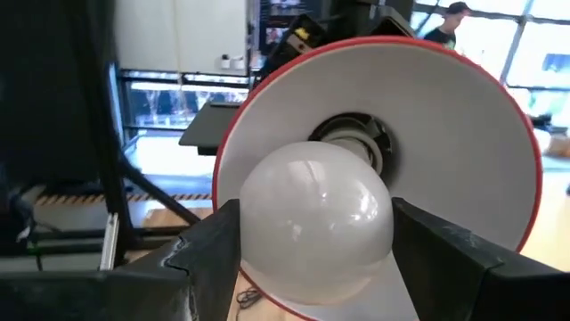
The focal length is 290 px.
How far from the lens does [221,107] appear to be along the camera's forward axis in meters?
1.43

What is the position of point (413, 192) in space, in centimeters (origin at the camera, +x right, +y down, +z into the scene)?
(6.5, 1.6, 15.3)

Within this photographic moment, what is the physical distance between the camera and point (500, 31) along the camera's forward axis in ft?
10.88

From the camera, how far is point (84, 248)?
0.68m

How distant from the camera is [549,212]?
3.328ft

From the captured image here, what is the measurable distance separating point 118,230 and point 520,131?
750 mm

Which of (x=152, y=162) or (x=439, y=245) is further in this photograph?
(x=152, y=162)

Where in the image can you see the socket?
(356, 135)

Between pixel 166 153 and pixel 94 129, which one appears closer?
pixel 94 129

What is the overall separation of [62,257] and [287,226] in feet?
2.67

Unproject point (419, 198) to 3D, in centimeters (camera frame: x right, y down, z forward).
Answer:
(6.7, 1.9, 15.1)

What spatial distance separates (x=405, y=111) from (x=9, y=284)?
0.15 metres

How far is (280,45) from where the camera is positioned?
0.29 m

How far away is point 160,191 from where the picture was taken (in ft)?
2.19

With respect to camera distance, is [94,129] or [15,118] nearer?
[94,129]

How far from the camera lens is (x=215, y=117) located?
129.2cm

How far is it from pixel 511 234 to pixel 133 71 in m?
3.33

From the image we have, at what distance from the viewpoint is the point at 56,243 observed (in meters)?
0.69
